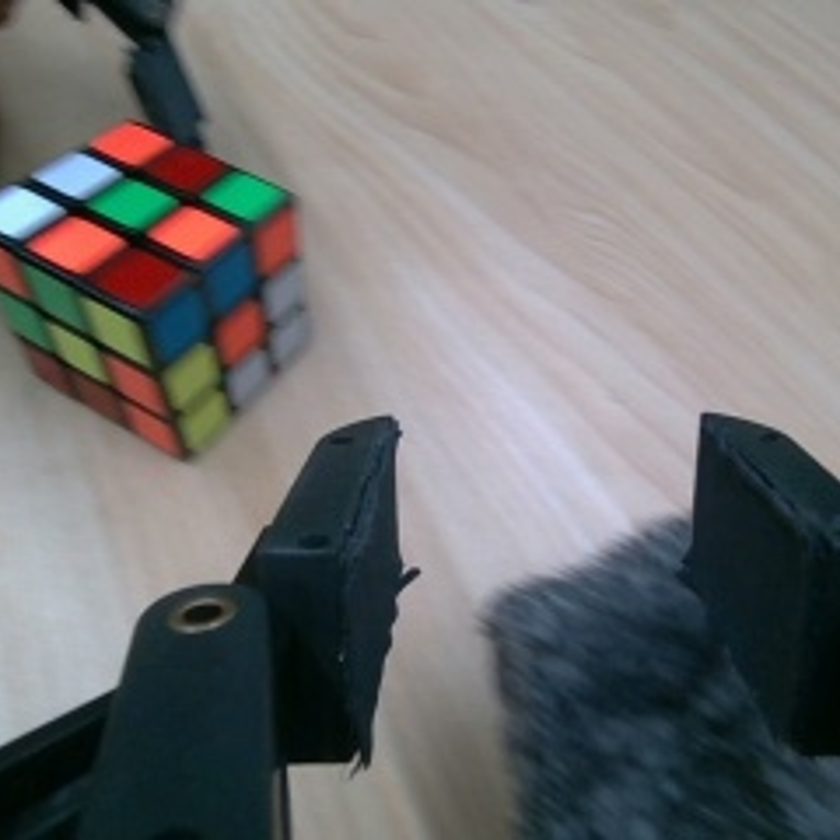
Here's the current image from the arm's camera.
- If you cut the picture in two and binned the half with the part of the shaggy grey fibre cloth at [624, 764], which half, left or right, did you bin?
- right
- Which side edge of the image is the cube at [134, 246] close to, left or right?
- left
